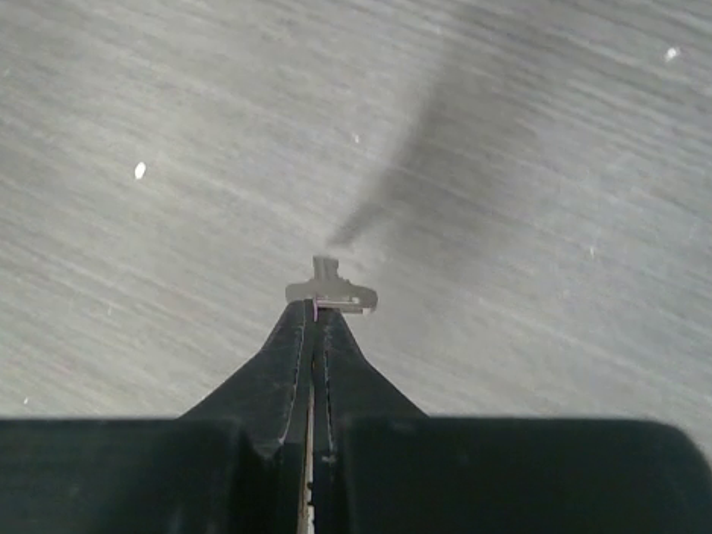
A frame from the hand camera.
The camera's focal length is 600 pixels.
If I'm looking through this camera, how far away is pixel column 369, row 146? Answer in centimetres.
19.0
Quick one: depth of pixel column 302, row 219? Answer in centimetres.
20.5
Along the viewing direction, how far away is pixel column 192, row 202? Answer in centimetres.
21.2
